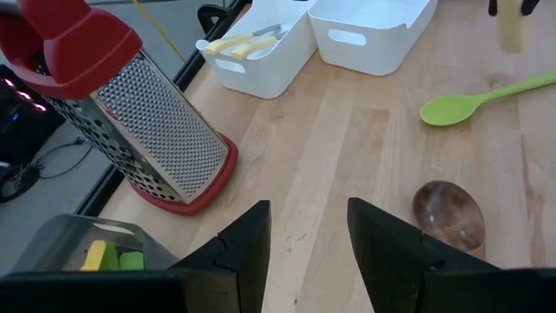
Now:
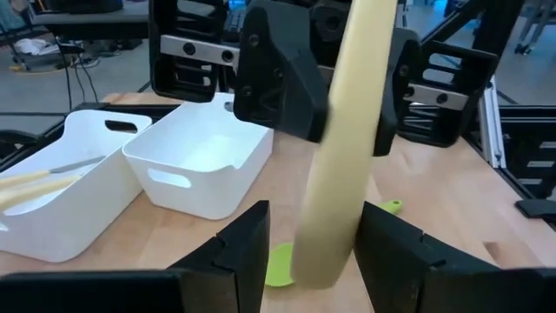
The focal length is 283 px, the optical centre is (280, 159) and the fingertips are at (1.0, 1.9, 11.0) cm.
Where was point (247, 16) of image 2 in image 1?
out of view
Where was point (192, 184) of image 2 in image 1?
[367, 42]
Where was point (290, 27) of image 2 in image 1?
out of view
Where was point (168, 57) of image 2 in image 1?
out of view
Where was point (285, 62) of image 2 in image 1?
out of view
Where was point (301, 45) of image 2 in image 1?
out of view
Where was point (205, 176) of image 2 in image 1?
[382, 33]
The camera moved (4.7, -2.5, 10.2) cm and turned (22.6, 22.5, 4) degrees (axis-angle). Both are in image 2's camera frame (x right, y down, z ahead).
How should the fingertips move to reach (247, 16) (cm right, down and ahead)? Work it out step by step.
Same point in image 1: out of view, so can't triangulate
Depth by eye ≈ 12.2 cm
Right of the camera = (x - centre x) * depth / focal length = (247 - 280) * 12.2 / 283 = -1.4 cm
Down from the camera = (y - centre y) * depth / focal length = (16 - 159) * 12.2 / 283 = -6.2 cm
From the fingertips = (right, down, depth) - fingertips = (-1.4, -6.2, 12.2) - (1.0, 1.9, 11.0) = (-2.4, -8.1, 1.2) cm
If I closed now, would that point be between the fingertips? no
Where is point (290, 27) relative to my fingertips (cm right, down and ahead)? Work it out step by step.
Same point in image 1: out of view, so can't triangulate
Depth by eye ≈ 11.4 cm
Right of the camera = (x - centre x) * depth / focal length = (290 - 280) * 11.4 / 283 = 0.4 cm
Down from the camera = (y - centre y) * depth / focal length = (27 - 159) * 11.4 / 283 = -5.3 cm
From the fingertips = (right, down, depth) - fingertips = (0.4, -5.3, 11.4) - (1.0, 1.9, 11.0) = (-0.6, -7.2, 0.4) cm
If I closed now, would that point be between the fingertips? no
